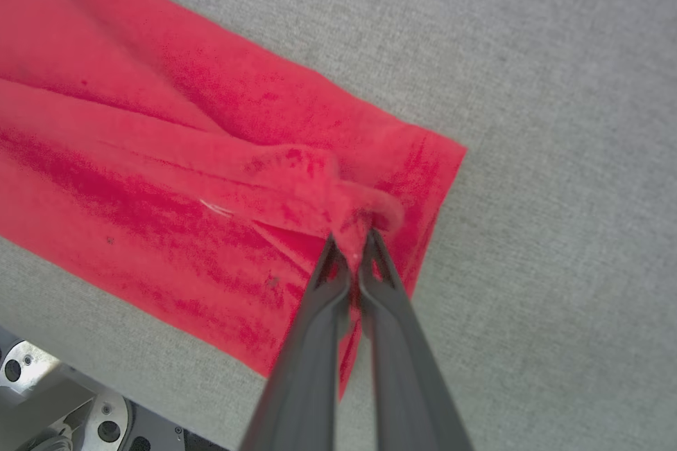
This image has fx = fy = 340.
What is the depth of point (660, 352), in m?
0.146
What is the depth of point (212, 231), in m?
0.150
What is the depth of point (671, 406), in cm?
14.7
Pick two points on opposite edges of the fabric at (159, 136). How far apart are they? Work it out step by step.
Actual span ≈ 13.2 cm
Edge pixels: (87, 280), (215, 25)
Span in the image = sqrt((215 - 87)^2 + (280 - 25)^2) = 285 px
